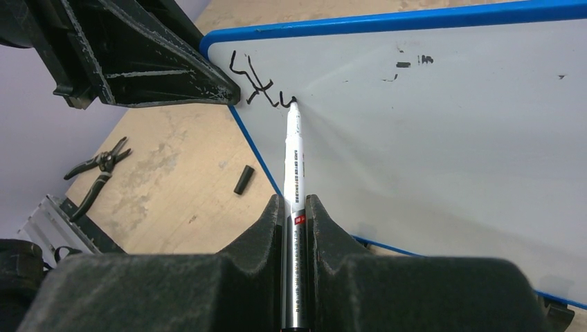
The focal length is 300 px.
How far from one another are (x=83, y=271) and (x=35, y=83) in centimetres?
68.5

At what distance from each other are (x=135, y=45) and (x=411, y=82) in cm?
15.7

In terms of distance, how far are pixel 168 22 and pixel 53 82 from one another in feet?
1.714

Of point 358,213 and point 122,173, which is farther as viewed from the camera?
point 122,173

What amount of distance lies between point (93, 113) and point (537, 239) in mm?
730

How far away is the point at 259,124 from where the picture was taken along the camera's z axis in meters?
0.221

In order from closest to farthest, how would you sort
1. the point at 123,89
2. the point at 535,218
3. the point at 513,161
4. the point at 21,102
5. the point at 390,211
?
the point at 513,161 → the point at 535,218 → the point at 123,89 → the point at 390,211 → the point at 21,102

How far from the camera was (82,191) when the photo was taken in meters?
0.563

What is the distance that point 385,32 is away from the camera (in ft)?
0.418

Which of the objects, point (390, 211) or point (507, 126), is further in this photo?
point (390, 211)

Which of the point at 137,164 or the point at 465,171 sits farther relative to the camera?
the point at 137,164

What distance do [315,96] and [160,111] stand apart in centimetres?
49.6

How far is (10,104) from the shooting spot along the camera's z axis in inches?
20.14

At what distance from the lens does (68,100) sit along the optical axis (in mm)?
180

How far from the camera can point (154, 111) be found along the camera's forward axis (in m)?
0.585

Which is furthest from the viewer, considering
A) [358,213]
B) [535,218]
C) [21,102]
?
[21,102]

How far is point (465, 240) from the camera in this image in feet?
0.727

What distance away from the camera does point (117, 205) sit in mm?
500

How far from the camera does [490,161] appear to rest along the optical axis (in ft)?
0.511

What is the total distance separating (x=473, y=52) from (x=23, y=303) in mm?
460

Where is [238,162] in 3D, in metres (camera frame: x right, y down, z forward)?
(-0.087, -0.012, 0.431)

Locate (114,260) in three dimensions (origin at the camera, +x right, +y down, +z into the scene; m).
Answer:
(-0.022, 0.011, 0.035)

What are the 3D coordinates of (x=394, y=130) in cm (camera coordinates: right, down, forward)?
(5.3, -2.2, 16.7)
